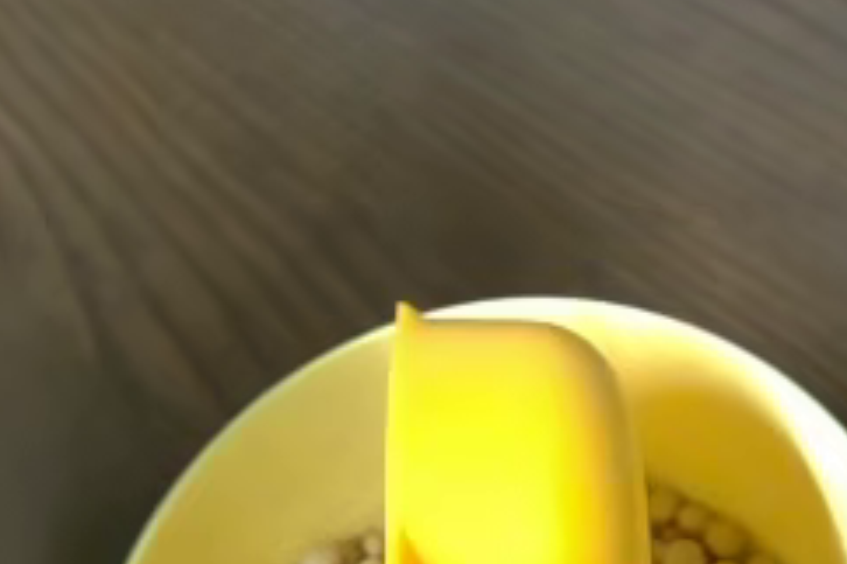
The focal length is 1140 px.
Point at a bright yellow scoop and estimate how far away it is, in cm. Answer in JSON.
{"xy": [516, 488], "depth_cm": 12.4}
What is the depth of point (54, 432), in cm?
31.1
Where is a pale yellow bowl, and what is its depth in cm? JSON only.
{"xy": [743, 443], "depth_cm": 16.8}
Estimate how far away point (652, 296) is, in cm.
27.6
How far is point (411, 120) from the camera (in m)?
0.335
